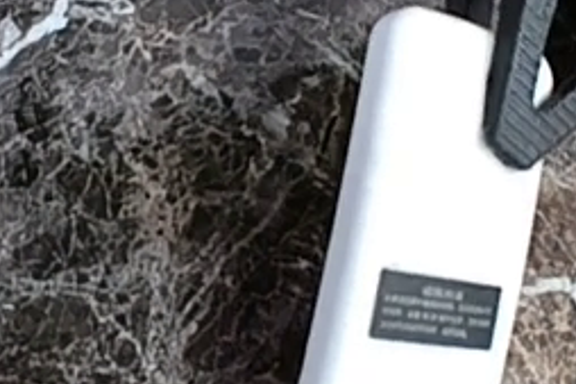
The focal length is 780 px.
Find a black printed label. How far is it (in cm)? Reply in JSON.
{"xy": [420, 307], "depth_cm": 18.3}
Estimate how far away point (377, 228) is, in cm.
18.2
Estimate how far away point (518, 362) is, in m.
0.239
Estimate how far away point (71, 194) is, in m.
0.233
